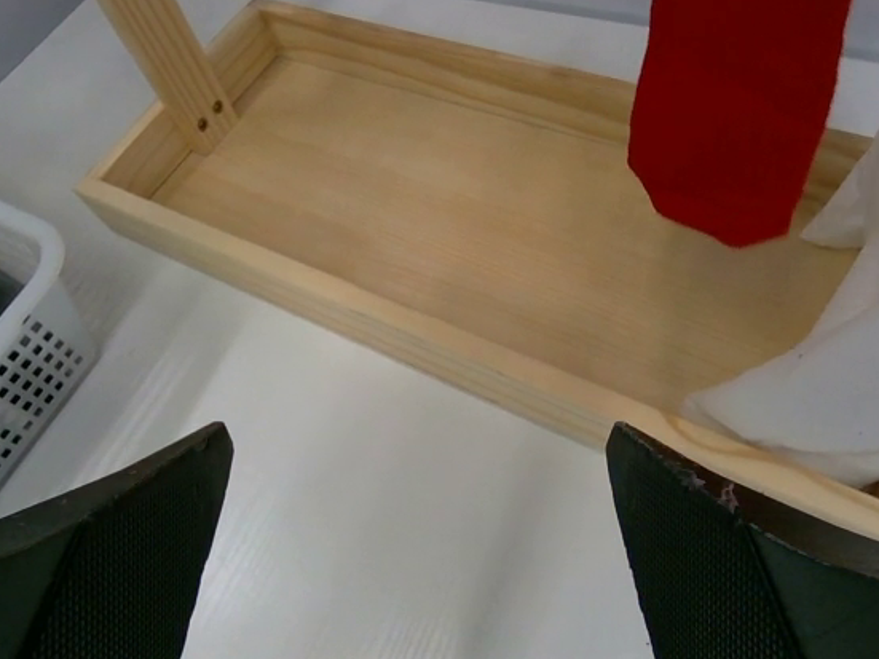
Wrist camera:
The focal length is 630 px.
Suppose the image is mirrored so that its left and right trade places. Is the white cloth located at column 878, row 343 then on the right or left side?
Left.

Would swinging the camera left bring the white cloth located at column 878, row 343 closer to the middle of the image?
No.

